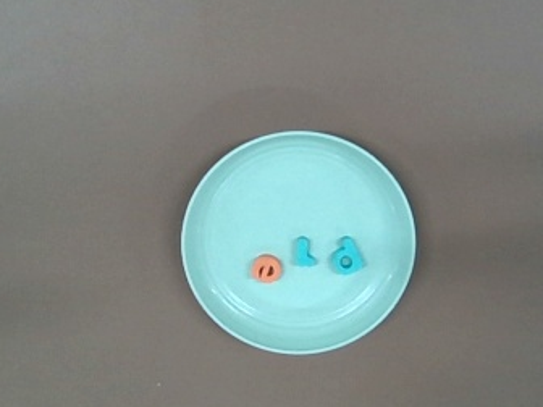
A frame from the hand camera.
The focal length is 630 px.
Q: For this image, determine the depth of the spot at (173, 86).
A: 52.5 cm.
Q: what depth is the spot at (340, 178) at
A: 53.3 cm.
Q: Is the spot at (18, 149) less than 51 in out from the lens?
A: Yes.
